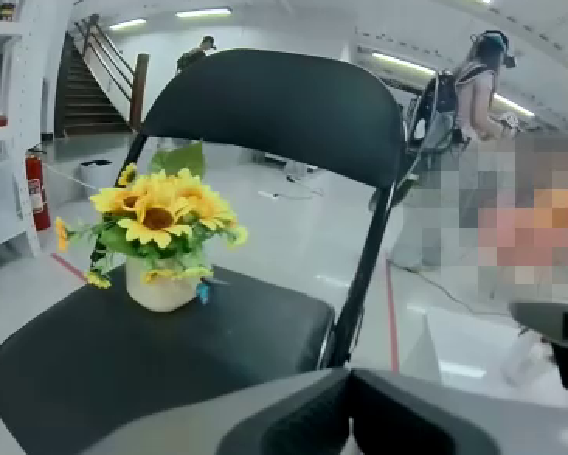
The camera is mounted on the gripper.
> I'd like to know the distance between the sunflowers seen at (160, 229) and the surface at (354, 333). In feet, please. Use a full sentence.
Measured in 3D, the distance from the sunflowers seen at (160, 229) to the surface at (354, 333) is 0.9 ft.
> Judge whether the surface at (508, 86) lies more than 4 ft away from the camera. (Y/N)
Y
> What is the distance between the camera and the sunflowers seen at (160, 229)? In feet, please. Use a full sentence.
The sunflowers seen at (160, 229) lies at roughly 0.9 ft from the camera.
